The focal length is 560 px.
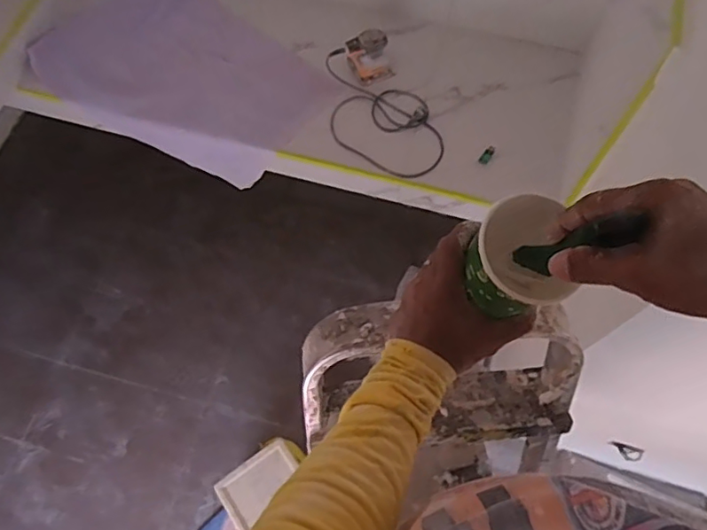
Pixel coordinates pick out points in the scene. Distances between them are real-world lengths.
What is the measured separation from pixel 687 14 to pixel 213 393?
2.02 m

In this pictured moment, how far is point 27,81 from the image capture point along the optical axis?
202.3 centimetres

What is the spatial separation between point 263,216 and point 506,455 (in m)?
1.72

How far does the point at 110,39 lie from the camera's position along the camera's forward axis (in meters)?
1.93

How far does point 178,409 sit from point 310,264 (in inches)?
31.86

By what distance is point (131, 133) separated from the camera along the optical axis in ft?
5.98

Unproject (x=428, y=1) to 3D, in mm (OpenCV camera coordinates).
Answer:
(237, -830, 1747)

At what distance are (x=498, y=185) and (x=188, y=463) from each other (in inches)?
60.61

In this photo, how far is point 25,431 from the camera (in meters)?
2.28

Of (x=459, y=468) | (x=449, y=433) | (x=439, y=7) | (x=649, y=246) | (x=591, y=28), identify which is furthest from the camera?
(x=439, y=7)

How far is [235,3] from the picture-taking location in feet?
6.35

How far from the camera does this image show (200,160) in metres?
1.89

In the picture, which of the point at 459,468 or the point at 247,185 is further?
the point at 247,185

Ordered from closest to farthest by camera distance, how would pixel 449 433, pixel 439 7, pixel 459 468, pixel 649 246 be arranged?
pixel 649 246 < pixel 449 433 < pixel 459 468 < pixel 439 7

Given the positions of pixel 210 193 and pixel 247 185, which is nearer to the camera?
pixel 247 185

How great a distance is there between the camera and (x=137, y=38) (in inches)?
75.80

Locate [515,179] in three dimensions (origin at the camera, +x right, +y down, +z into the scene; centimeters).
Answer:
(47.7, -25.1, 163.2)

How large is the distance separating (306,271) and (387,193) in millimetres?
883

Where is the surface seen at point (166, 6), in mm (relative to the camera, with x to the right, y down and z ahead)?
(-655, -904, 1943)

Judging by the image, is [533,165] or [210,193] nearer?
[533,165]

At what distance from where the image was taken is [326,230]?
2425mm

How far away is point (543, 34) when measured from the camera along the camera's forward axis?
1674mm

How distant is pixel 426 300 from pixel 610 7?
1444mm
